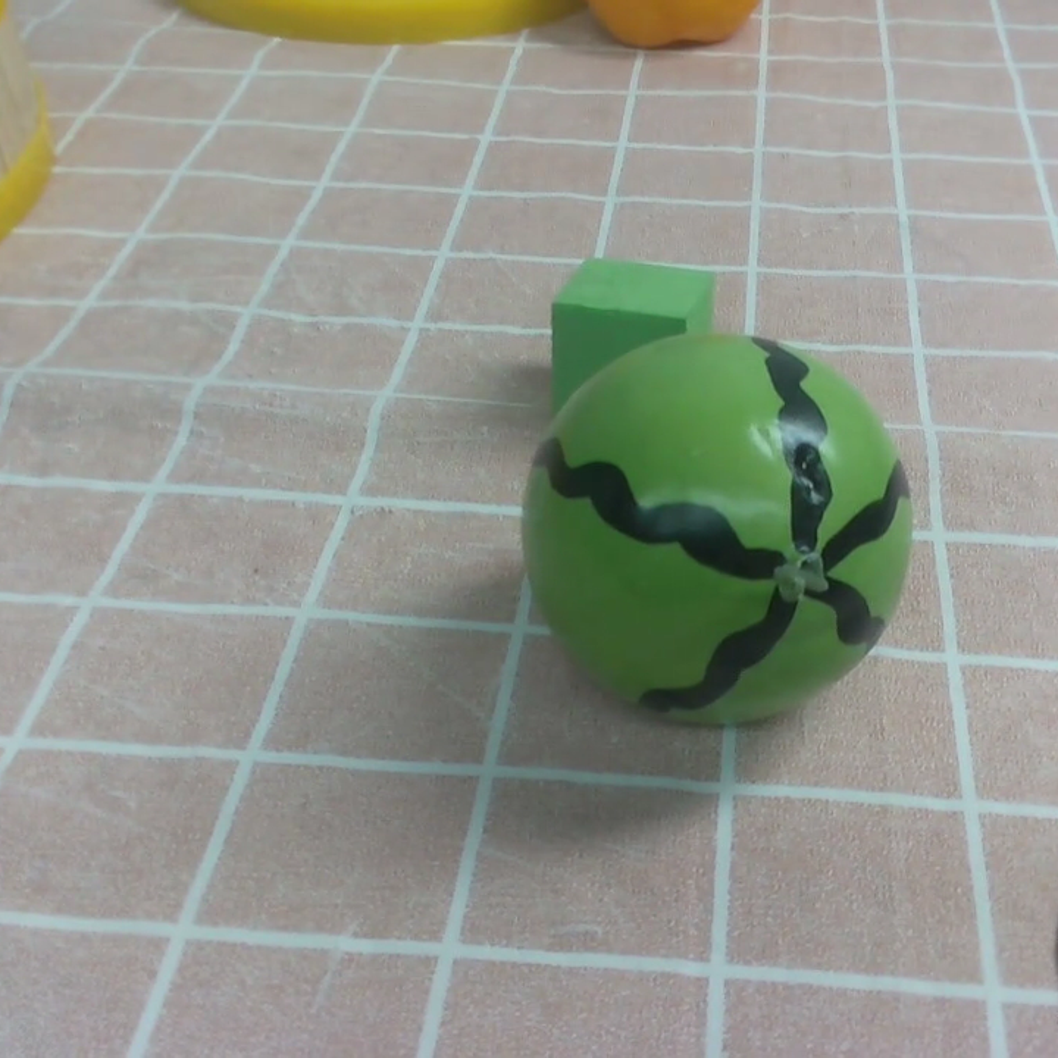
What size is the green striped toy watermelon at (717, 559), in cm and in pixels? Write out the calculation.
True size ≈ 6.5 cm
Edges: (717, 334), (717, 722)
Size in the image = 722 − 334 = 388 px
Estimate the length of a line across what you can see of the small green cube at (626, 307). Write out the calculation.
True size ≈ 3.6 cm
Edges: (551, 347), (696, 271)
Size in the image = √((696 − 551)² + (347 − 271)²) = 164 px
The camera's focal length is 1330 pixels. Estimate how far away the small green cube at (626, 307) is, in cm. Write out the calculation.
Depth = focal length × true size ÷ size in the image = 1330 × 3.6 ÷ 164 = 29.2 cm
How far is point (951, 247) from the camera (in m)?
0.371
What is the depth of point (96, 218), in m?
0.390
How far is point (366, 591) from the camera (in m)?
0.273
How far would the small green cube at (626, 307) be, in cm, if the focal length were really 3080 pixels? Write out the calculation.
Depth = focal length × true size ÷ size in the image = 3080 × 3.6 ÷ 164 = 67.6 cm
